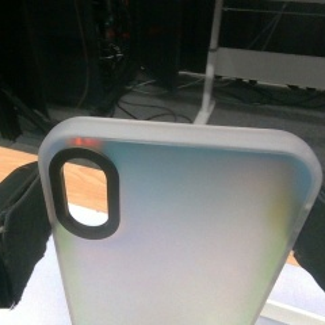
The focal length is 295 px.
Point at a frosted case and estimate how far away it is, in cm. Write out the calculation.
Location: (187, 229)
Edge pixels: (49, 220), (305, 220)
Size in the image = 305 - 49 = 256 px
Physical size ≈ 6.8 cm
Distance = focal length · physical size / size in the image = 295 · 6.8 / 256 = 7.8 cm
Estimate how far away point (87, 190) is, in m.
0.467
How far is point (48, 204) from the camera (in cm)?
8.0
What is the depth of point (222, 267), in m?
0.086
